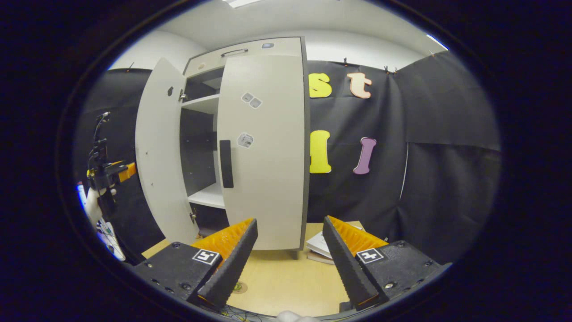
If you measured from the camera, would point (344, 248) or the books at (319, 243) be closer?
point (344, 248)

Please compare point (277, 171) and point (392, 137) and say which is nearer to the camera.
point (277, 171)

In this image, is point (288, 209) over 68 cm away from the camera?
No.

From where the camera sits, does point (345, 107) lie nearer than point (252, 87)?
No.

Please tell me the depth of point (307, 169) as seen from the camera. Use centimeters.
40.0

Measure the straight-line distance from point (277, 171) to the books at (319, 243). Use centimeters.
43.3

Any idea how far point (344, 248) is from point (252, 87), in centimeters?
45.7

